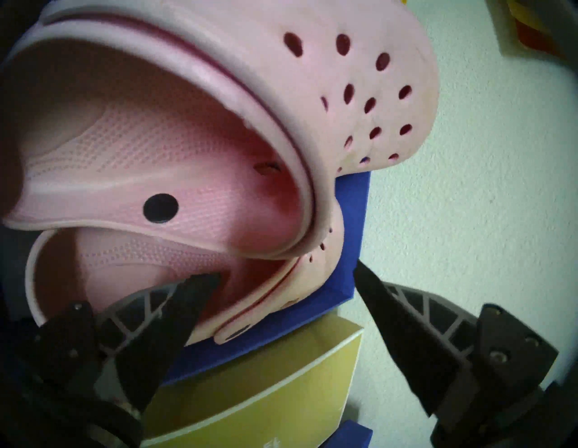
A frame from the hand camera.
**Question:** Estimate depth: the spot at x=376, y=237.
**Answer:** It's roughly 10.7in from the lens.

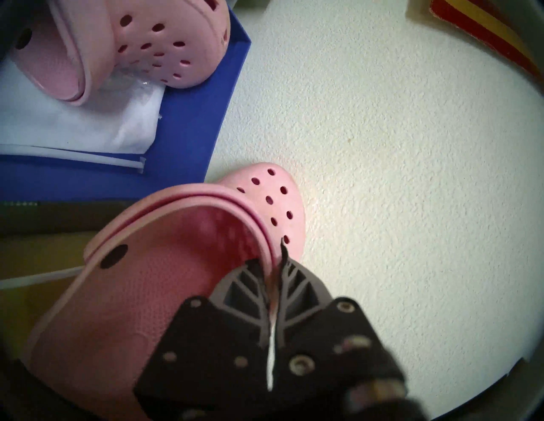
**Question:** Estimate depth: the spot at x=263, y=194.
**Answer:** It's roughly 6.7in from the lens.

